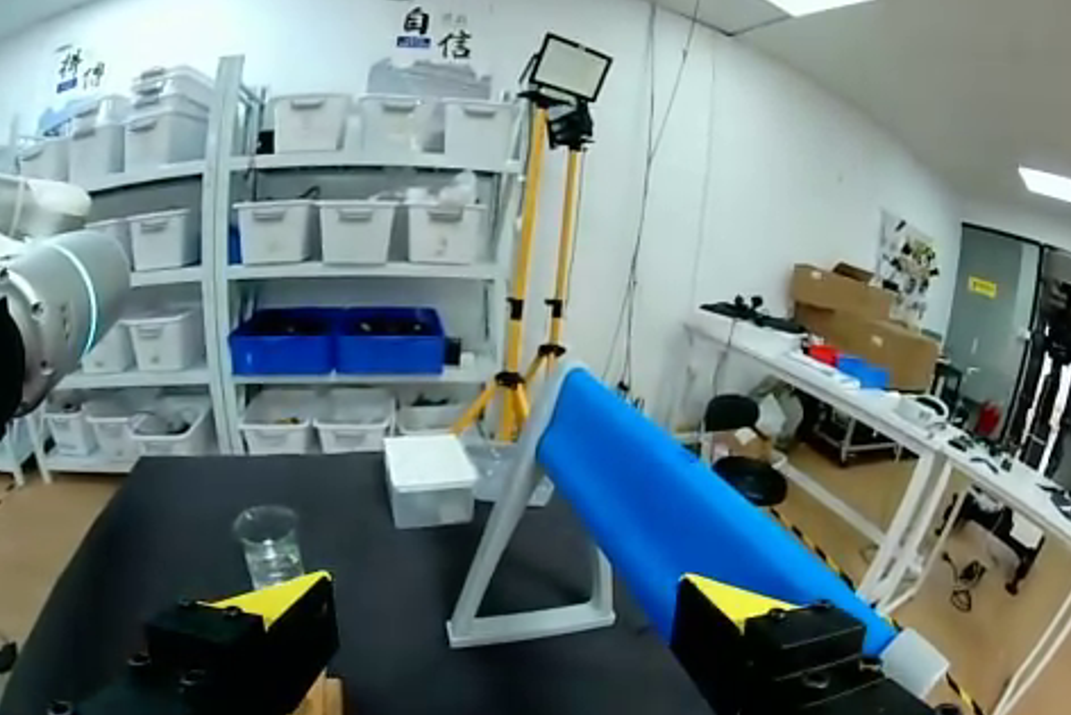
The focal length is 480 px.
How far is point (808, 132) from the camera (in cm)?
244.0
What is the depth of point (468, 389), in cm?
234.9
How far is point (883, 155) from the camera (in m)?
2.666
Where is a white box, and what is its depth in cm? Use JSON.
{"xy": [434, 477], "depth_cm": 56.9}
